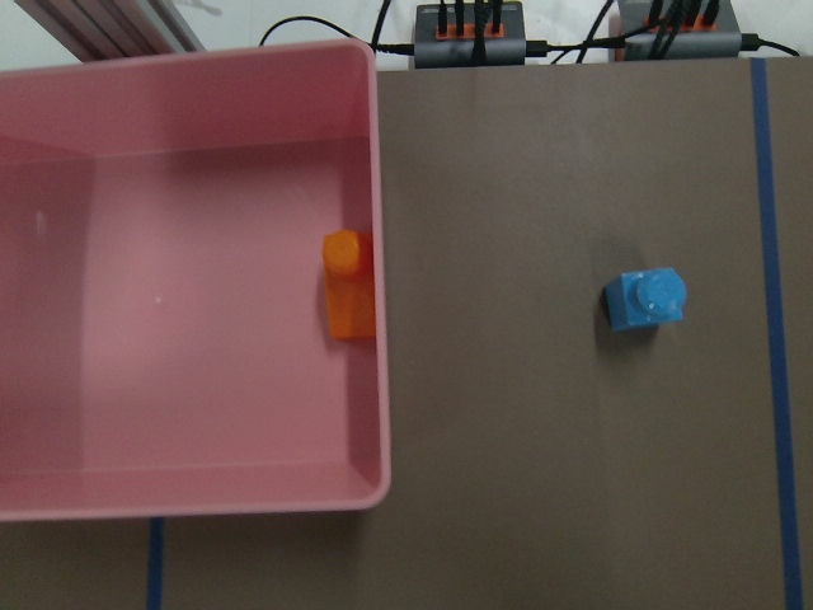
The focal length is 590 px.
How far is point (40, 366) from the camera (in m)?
0.399
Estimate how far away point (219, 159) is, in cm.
41.4
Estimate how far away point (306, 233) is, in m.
0.401
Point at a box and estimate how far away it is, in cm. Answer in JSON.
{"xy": [191, 305], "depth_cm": 39.9}
